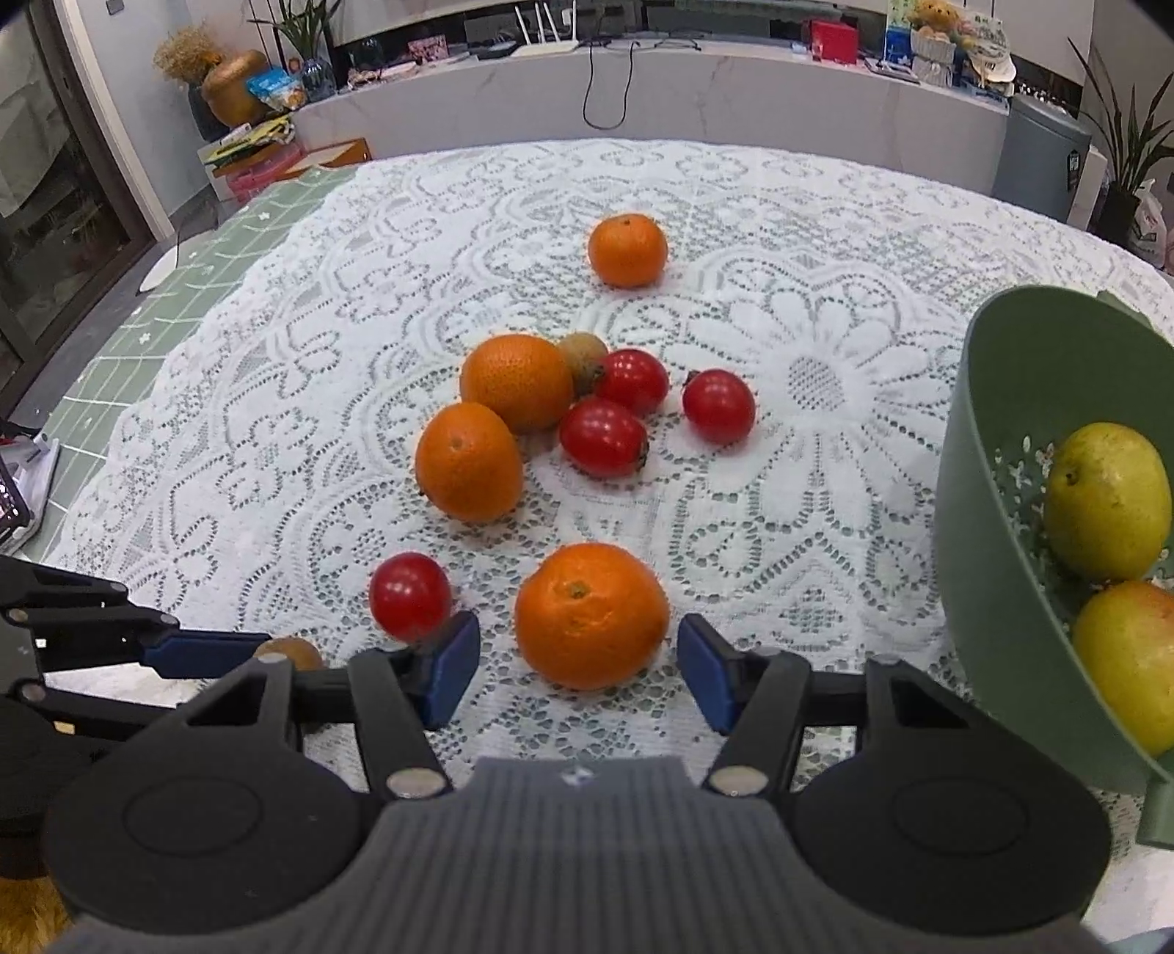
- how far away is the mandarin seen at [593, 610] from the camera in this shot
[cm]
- ~15.0 cm.
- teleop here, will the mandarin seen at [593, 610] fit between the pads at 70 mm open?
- Yes.
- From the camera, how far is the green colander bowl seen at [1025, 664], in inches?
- ~3.8 in.
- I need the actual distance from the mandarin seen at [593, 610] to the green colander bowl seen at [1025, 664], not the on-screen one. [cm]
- ~11.9 cm.
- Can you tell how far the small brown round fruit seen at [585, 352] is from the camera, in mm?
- ~234 mm.
